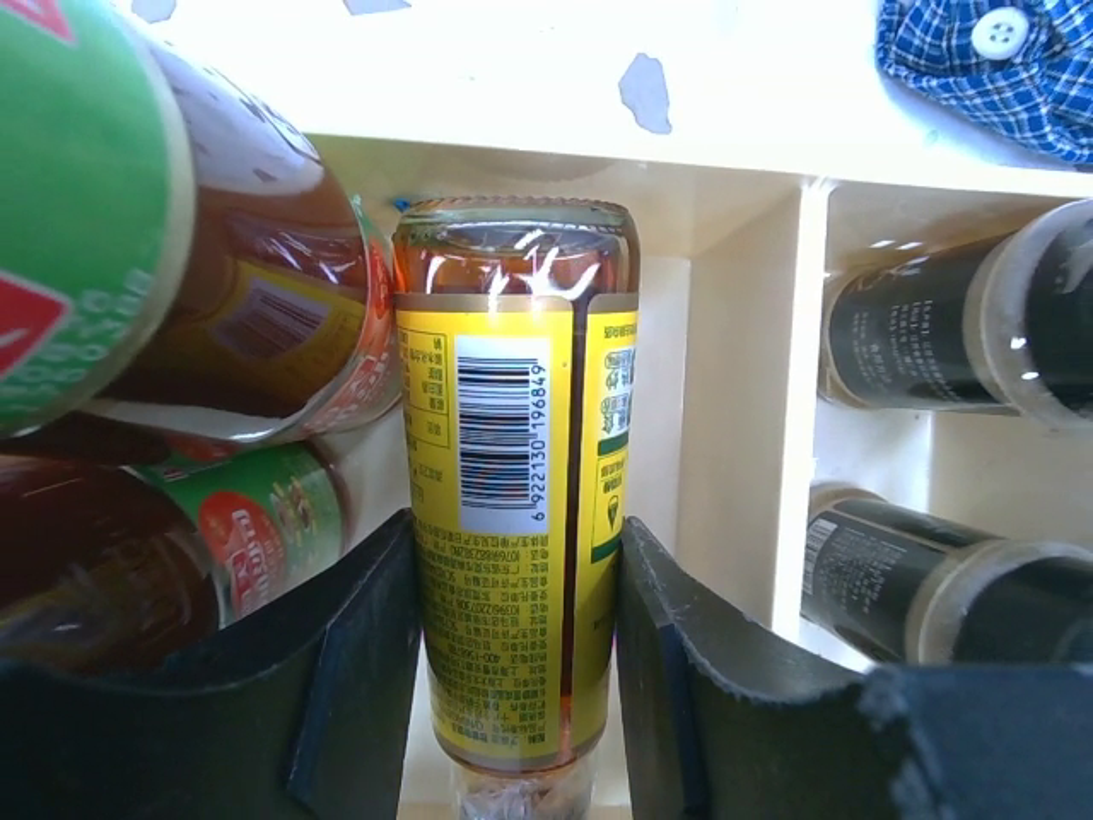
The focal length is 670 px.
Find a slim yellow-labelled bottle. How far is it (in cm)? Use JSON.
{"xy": [518, 289], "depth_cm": 10.2}
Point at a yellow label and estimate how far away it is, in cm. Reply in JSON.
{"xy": [612, 332], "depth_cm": 11.0}
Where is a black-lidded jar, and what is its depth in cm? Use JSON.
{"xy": [981, 325], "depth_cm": 12.0}
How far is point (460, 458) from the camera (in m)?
0.11
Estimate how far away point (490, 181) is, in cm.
13.3
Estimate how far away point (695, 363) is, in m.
0.18
